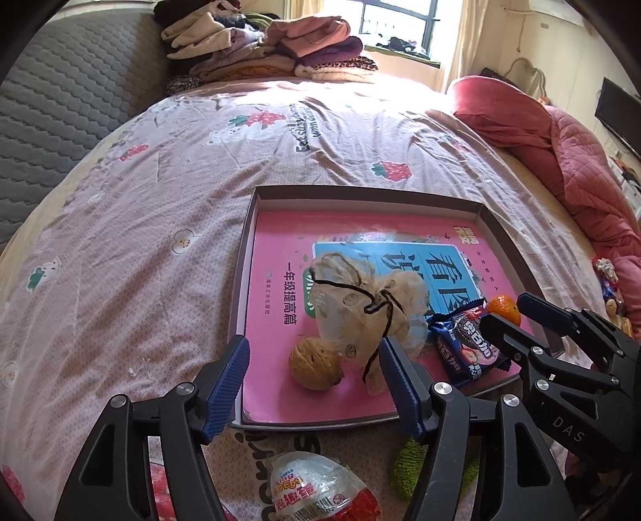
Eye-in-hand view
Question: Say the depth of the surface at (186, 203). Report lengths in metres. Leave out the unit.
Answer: 0.27

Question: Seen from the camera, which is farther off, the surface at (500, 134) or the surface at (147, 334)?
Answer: surface at (500, 134)

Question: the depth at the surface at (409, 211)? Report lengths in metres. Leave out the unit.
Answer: 0.28

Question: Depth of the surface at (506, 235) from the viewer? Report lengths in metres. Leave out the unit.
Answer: 0.24

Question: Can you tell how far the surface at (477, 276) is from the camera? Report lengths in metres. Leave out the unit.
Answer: 0.23

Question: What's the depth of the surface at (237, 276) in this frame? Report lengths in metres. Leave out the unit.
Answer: 0.18

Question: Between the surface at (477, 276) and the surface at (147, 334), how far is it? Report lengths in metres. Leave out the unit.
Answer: 0.33

